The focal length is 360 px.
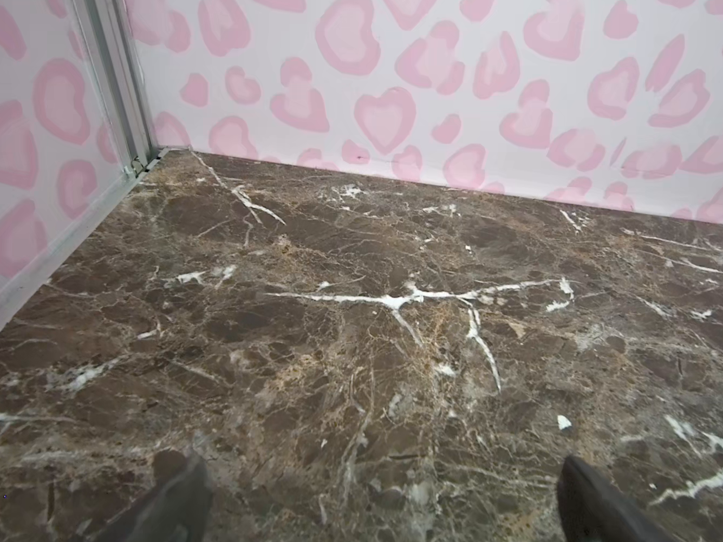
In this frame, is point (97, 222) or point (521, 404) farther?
point (97, 222)

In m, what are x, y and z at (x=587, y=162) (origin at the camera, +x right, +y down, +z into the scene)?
(0.300, -0.134, 0.465)

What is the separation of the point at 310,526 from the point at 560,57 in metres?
0.474

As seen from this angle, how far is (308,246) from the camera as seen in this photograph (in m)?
0.338

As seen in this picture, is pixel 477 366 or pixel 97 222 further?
pixel 97 222

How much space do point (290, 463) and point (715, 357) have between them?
35.3 cm

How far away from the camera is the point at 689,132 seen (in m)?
0.437

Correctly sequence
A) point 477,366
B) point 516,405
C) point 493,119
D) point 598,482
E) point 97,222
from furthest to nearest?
point 493,119
point 97,222
point 477,366
point 516,405
point 598,482

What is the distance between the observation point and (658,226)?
1.456ft

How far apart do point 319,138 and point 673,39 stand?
16.20 inches

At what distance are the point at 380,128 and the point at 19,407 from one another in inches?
15.61

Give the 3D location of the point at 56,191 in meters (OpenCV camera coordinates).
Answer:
(-0.291, -0.071, 0.365)

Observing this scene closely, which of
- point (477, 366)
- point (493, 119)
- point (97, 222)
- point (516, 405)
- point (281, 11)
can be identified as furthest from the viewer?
point (493, 119)

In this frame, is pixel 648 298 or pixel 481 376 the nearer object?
pixel 481 376

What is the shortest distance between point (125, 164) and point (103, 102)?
63mm

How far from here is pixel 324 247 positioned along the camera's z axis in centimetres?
33.9

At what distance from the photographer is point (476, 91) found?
1.376 feet

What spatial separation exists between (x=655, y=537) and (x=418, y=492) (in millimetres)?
153

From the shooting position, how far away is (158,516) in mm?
77

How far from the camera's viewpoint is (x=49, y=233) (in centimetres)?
36.2

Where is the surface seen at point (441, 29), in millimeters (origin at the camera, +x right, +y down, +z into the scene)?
(86, -241, 384)

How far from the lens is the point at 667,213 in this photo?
18.60 inches

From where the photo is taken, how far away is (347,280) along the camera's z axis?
31.1 cm
